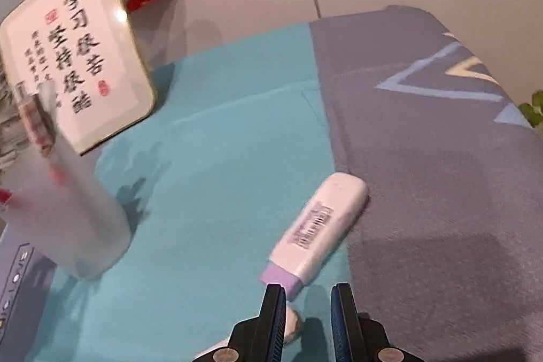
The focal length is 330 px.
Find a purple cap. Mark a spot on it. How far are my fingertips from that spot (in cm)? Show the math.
Where the fingertips would meet: at (312, 298), depth: about 12.9 cm
Purple cap: at (269, 271), depth: about 16.8 cm
Ahead = object depth - fingertip depth = 16.8 - 12.9 = 3.9 cm
Right of the fingertips: about -2.2 cm
Down from the fingertips: about -0.4 cm
Total distance = sqrt(ahead^2 + right^2 + down^2) = sqrt(3.9^2 + (-2.2)^2 + (-0.4)^2) = 4.5 cm
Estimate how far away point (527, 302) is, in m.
0.131
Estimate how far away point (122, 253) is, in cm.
21.4
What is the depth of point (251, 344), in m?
0.082
